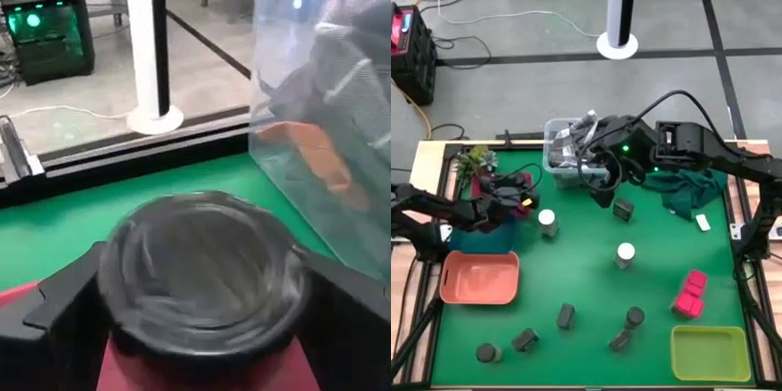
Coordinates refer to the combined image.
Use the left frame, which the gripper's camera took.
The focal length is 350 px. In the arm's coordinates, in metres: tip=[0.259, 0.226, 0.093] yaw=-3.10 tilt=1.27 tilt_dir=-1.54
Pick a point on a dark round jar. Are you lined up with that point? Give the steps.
Dark round jar: pixel (200, 271)
Spot straight below the gripper: (196, 259)
Error right in the image ≈ -0.003 m
Error up in the image ≈ -0.024 m
Image right, in the arm's axes = (cos(yaw), sin(yaw)) = (cos(-3.10), sin(-3.10)) = (-0.999, -0.042)
Image up, in the arm's axes = (-sin(yaw), cos(yaw)) = (0.042, -0.999)
Move = error right × image right + error up × image up = -0.003 × (-0.999, -0.042) + (-0.024) × (0.042, -0.999) = (0.002, 0.024) m
Goal = tip + move = (0.259, 0.226) + (0.002, 0.024) = (0.261, 0.250) m
Length of the move = √(0.002² + 0.024²) = 0.024 m
Lined up (within 0.02 m)? 0.024 ≥ 0.02, so no
